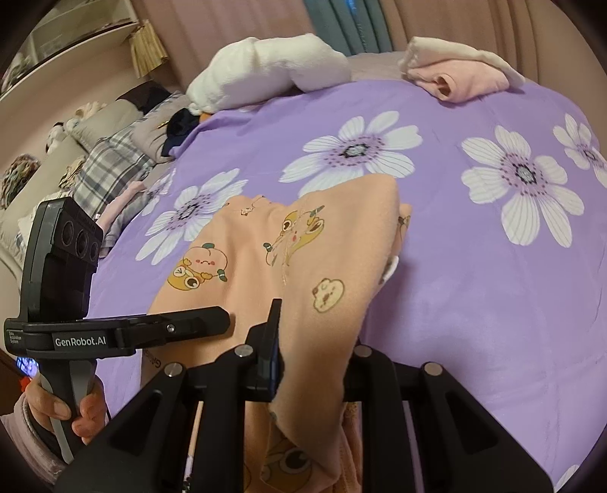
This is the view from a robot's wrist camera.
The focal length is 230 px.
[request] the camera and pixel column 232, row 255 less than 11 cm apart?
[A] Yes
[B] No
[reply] [B] No
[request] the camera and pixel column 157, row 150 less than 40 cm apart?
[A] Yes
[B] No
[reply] [B] No
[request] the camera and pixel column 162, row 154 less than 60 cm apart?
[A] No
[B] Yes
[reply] [A] No
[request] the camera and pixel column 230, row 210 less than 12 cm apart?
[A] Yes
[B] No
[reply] [B] No
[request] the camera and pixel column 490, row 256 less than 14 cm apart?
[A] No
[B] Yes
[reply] [A] No
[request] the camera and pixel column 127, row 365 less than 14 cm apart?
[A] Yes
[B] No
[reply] [B] No
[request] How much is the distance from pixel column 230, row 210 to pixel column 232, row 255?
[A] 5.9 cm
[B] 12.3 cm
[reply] [A] 5.9 cm
